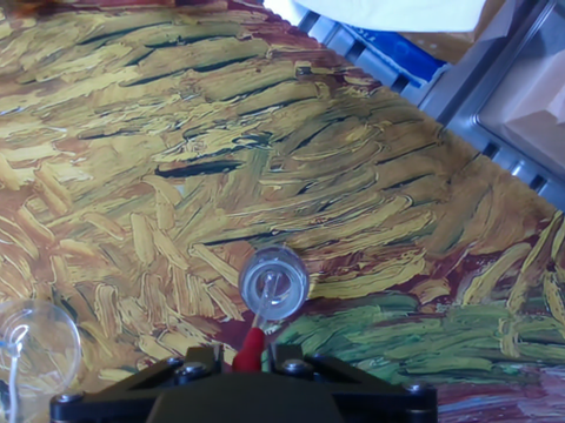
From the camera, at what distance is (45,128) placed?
0.386 meters

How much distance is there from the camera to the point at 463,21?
27.1 centimetres

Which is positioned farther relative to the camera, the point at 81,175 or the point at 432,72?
the point at 81,175

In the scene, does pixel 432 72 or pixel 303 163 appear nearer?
pixel 432 72

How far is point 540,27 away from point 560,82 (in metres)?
0.088

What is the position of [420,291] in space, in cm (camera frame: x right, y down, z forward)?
(9.8, 5.8, 38.7)

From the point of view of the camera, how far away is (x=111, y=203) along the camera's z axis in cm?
38.8

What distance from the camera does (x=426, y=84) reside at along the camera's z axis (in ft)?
1.261

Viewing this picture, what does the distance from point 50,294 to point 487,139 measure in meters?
0.337

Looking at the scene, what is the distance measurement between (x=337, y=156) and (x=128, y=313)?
0.191m

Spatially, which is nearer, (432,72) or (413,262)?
(432,72)

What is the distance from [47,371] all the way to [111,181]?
0.150 meters

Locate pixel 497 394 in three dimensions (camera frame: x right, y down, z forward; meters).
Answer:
(0.151, 0.129, 0.388)

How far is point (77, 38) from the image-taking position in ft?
1.263

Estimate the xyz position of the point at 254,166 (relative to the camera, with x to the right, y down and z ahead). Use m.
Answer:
(-0.020, -0.033, 0.386)

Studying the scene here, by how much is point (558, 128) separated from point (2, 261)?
0.384 m

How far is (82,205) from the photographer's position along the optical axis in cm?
38.8

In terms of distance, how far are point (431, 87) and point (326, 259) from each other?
143mm

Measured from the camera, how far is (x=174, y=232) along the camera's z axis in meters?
0.388

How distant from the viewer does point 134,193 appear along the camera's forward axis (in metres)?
0.388

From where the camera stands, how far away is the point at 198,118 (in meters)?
0.386
